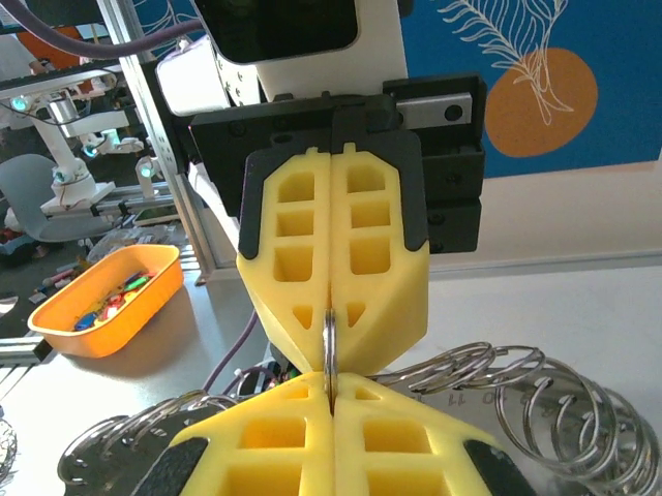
Pixel 129,351 sits 63.5 centimeters from the camera.
Along the camera's viewing axis, pixel 267,310 is 10.1 centimeters out.
Looking at pixel 134,27 and pixel 331,351, the one further back is pixel 134,27.
As far as I can tell, pixel 647,368 is 47.1 centimeters from the camera.
